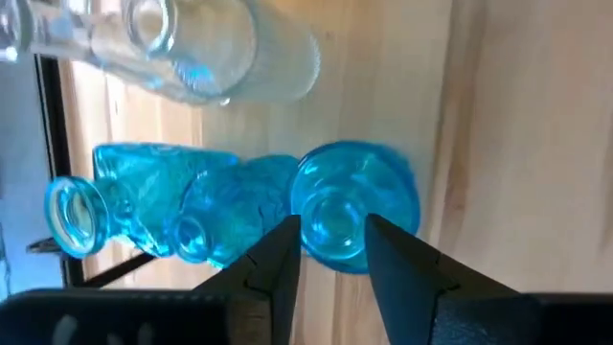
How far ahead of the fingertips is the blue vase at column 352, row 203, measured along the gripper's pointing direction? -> 3.4cm forward.
